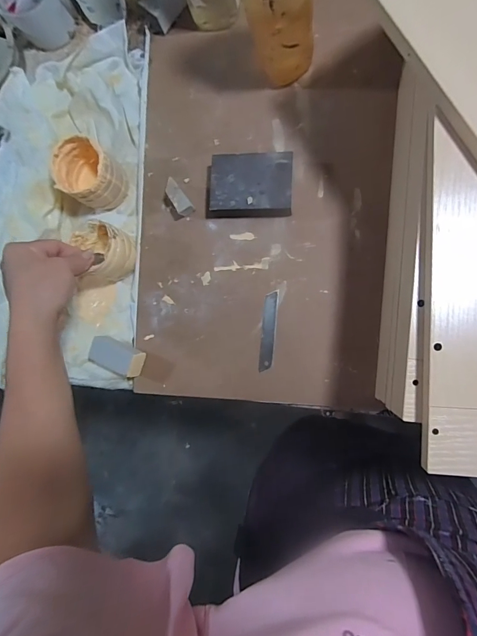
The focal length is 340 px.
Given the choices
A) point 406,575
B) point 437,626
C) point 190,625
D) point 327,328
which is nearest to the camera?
point 437,626

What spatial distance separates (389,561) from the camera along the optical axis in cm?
21.5

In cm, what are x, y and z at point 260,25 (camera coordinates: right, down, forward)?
(2.6, -30.9, 37.9)

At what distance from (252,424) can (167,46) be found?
48.76 inches

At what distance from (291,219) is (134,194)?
0.224 metres

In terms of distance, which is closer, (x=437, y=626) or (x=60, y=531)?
(x=437, y=626)

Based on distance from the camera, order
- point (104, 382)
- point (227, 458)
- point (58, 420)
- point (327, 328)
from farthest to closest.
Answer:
1. point (227, 458)
2. point (104, 382)
3. point (327, 328)
4. point (58, 420)

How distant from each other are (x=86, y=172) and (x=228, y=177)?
0.214m

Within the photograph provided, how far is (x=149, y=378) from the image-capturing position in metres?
0.462

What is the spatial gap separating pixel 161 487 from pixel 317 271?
136.2 cm

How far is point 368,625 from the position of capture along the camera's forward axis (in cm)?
17.9

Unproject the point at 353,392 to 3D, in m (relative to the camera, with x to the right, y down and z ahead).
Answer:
(0.141, 0.090, 0.401)

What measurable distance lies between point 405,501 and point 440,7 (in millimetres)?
414

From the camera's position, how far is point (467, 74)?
0.246 metres

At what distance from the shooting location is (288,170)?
412 millimetres

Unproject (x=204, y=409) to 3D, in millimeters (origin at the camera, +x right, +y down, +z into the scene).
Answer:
(-131, 376, 1406)

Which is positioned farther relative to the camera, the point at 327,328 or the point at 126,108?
the point at 126,108

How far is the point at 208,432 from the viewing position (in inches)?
55.30

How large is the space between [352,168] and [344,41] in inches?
6.14

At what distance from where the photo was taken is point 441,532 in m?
0.279

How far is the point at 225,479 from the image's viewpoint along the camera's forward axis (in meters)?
1.375

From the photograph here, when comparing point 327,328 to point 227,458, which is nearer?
point 327,328

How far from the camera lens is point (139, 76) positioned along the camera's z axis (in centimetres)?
49.4
